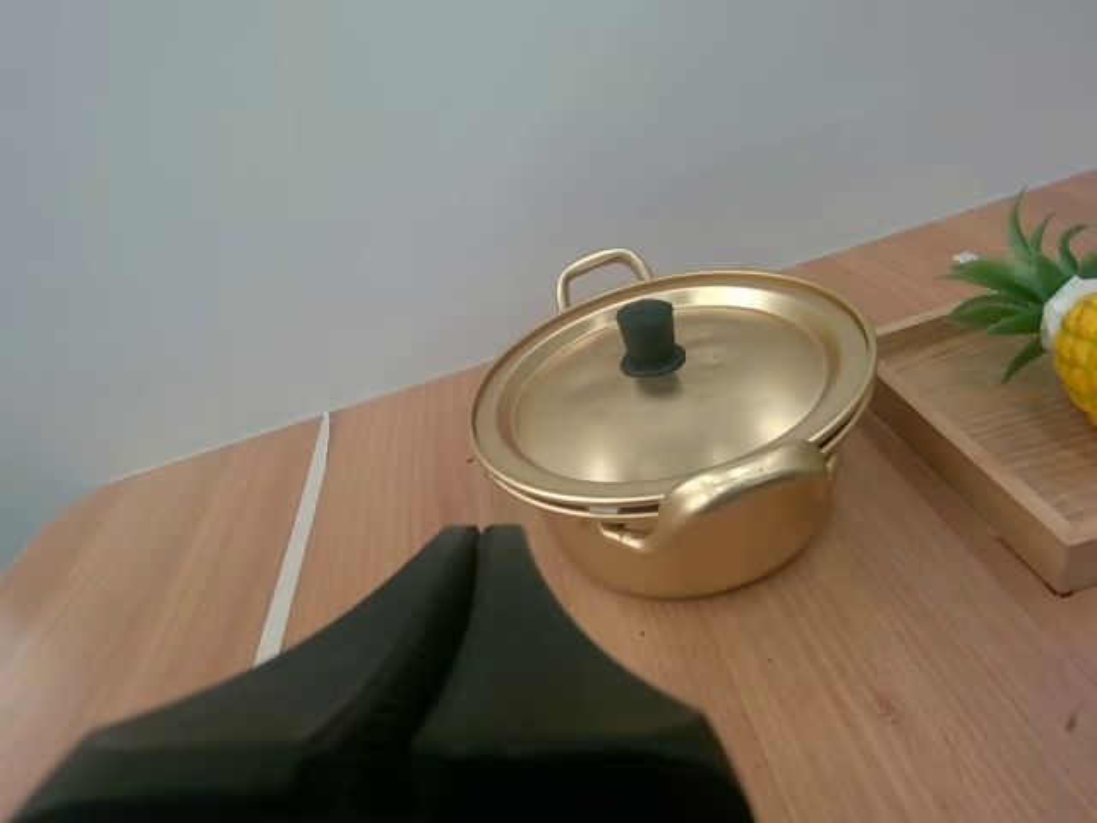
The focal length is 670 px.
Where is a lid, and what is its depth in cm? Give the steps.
Position in the image: (653, 384)
Endpoints: (478, 454), (858, 315)
Apparent size = √((858 - 478)² + (454 - 315)²) = 405 px
Actual size ≈ 17.0 cm
Depth = focal length × actual size / apparent size = 670 × 17.0 / 405 = 28.1 cm
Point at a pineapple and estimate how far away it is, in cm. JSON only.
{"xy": [1041, 299], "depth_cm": 28.9}
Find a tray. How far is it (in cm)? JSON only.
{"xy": [1012, 446], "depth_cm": 28.5}
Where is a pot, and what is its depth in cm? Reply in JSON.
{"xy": [672, 419], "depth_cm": 25.5}
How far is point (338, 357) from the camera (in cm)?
48.7
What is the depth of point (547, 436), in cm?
27.7
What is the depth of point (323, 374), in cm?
49.2
